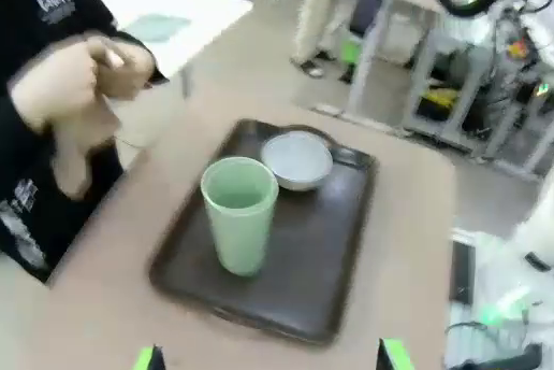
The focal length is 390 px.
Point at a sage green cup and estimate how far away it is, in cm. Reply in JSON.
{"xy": [238, 186], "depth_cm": 50.2}
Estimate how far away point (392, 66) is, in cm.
268.3
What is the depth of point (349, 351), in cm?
52.6
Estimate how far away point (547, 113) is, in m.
2.513
